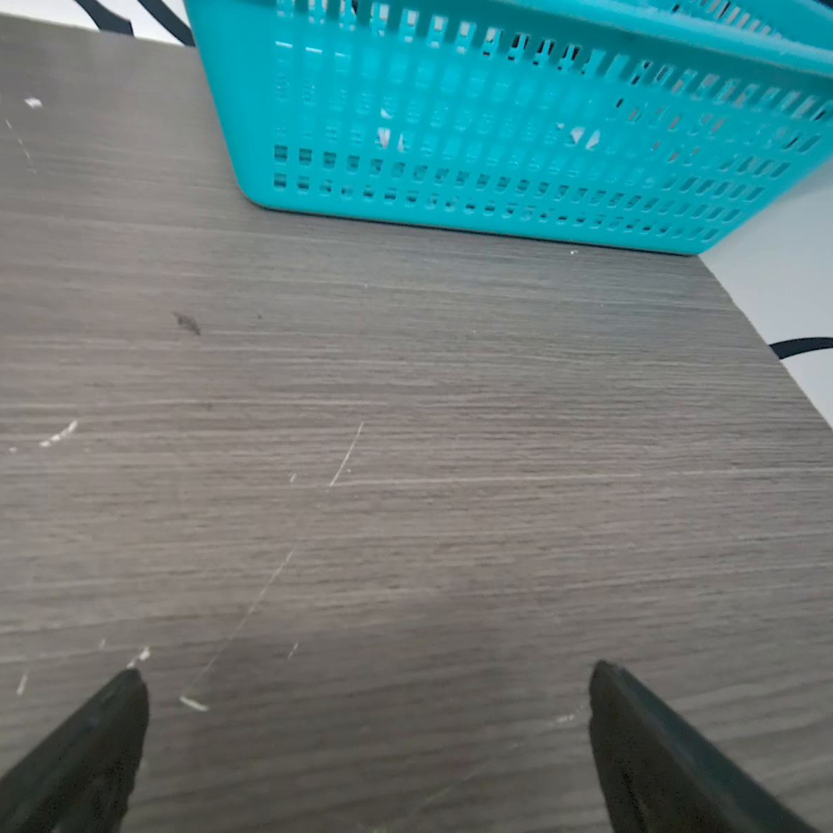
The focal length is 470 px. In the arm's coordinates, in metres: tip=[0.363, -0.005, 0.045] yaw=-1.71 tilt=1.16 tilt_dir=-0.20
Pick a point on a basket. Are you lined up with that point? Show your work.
Basket: at (604, 123)
Going straight down, the gripper lands at: (364, 716)
Offset right in the image: about 0.091 m
Offset up in the image: about 0.207 m
Image right, in the arm's axes = (cos(yaw), sin(yaw)) = (cos(-1.71), sin(-1.71)) = (-0.139, -0.990)
Image up, in the arm's axes = (-sin(yaw), cos(yaw)) = (0.990, -0.139)
Move = offset right * image right + offset up * image up = 0.091 * (-0.139, -0.990) + 0.207 * (0.990, -0.139) = (0.192, -0.119) m
Goal = tip + move = (0.363, -0.005) + (0.192, -0.119) = (0.555, -0.124) m
Length of the move = sqrt(0.192^2 + (-0.119)^2) = 0.226 m
Lined up (within 0.02 m)? 0.226 >= 0.02, so no
